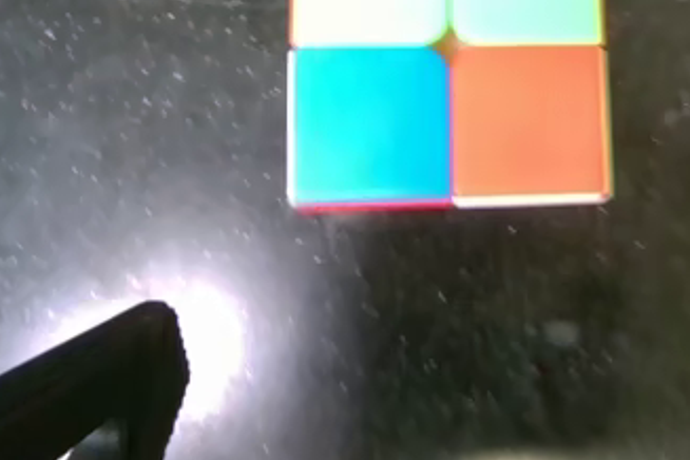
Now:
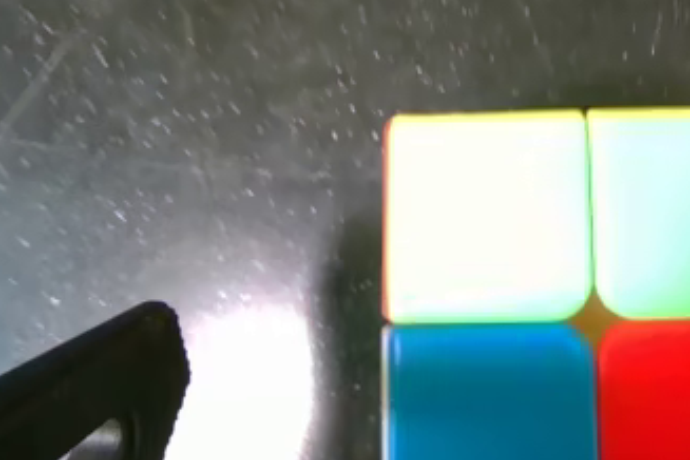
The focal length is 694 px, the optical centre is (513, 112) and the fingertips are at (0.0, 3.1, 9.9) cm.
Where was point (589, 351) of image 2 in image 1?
[445, 66]
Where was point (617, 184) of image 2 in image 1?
out of view
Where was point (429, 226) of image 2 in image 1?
out of view
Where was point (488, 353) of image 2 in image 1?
[370, 66]
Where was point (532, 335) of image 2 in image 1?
[402, 55]
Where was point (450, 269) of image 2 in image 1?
[342, 6]
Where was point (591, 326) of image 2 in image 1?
[447, 51]
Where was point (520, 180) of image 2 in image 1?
out of view
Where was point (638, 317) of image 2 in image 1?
[481, 43]
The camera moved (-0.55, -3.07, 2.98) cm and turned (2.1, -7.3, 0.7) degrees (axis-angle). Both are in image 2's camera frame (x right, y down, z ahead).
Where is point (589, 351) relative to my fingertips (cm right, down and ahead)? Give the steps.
In image 1: (445, 66)
Lens distortion: small
With the camera's turn undone = (445, 66) rotated by (-2.1, 7.3, -0.7) degrees = (533, 92)
Shift in y = 92 - 351 = -259 px
Pixels from centre = 92 - 112 = -20 px
Depth = (focal length * move down - pixels from centre * move ahead) / shift = (694 * (-3.07) - (-20) * 2.98) / (-259) = (-2130.58 - (-59.6)) / (-259) = -2070.98 / (-259) = 8.0 cm
Right of the camera = (x - centre x) * depth / focal length = (589 - 513) * 8.0 / 694 = 0.9 cm
Down from the camera = (y - centre y) * depth / focal length = (351 - 112) * 8.0 / 694 = 2.8 cm
From the fingertips = (right, down, depth) - fingertips = (0.9, 2.8, 8.0) - (0.0, 3.1, 9.9) = (0.9, -0.3, -1.9) cm
Between the fingers? maybe
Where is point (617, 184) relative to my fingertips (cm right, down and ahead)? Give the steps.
In image 1: out of view, so can't triangulate
Estimated depth ~ 8.3 cm
Right of the camera = (x - centre x) * depth / focal length = (617 - 513) * 8.3 / 694 = 1.2 cm
Down from the camera = (y - centre y) * depth / focal length = (184 - 112) * 8.3 / 694 = 0.9 cm
From the fingertips = (right, down, depth) - fingertips = (1.2, 0.9, 8.3) - (0.0, 3.1, 9.9) = (1.2, -2.2, -1.6) cm
Between the fingers? no
